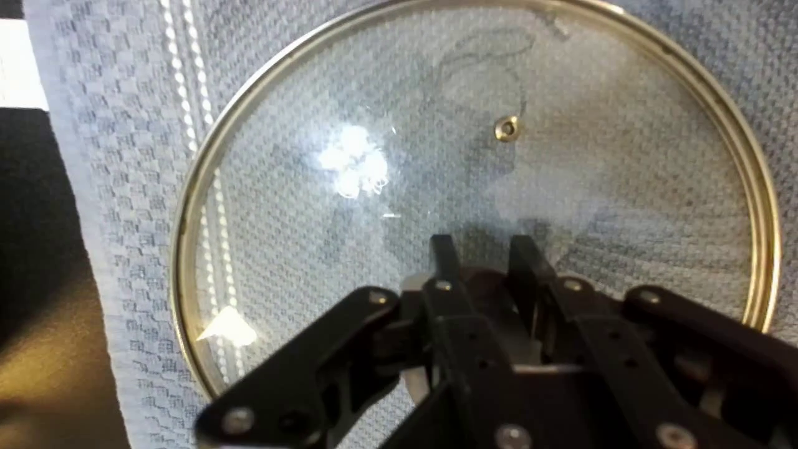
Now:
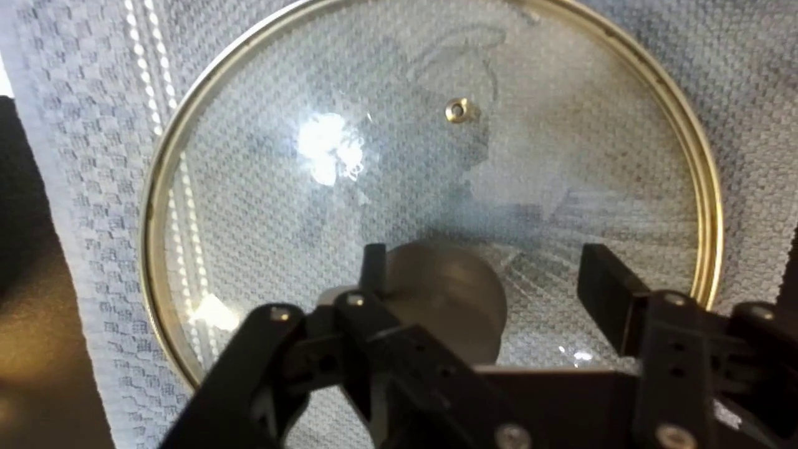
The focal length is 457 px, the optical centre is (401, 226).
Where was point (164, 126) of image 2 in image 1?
[199, 142]
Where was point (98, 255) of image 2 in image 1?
[127, 272]
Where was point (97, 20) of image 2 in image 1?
[136, 33]
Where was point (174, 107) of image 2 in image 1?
[211, 122]
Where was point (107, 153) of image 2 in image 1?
[140, 169]
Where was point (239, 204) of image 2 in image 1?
[272, 222]
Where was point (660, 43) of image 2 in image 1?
[717, 62]
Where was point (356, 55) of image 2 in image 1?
[399, 71]
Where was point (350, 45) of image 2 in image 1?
[392, 60]
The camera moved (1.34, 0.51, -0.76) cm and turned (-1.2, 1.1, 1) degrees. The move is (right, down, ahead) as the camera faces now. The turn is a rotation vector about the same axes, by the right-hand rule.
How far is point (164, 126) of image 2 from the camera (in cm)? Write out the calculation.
In image 1: (199, 142)
Lens distortion: small
With the camera's turn undone = (199, 142) rotated by (1.2, -1.1, -1) degrees = (186, 135)
Shift in x = 186 − 164 = 22 px
Pixels from centre = 186 − 401 = -215 px
Depth = (focal length × move right − pixels from centre × move ahead) ÷ shift = (457 × 1.34 − (-215) × (-0.76)) ÷ 22 = (612.38 − 163.4) ÷ 22 = 448.98 ÷ 22 = 20.4 cm
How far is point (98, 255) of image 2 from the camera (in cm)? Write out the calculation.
In image 1: (127, 272)
Lens distortion: small
With the camera's turn undone = (127, 272) rotated by (1.2, -1.1, -1) degrees = (116, 268)
Shift in x = 116 − 98 = 18 px
Pixels from centre = 116 − 401 = -285 px
Depth = (focal length × move right − pixels from centre × move ahead) ÷ shift = (457 × 1.34 − (-285) × (-0.76)) ÷ 18 = (612.38 − 216.6) ÷ 18 = 395.78 ÷ 18 = 22.0 cm
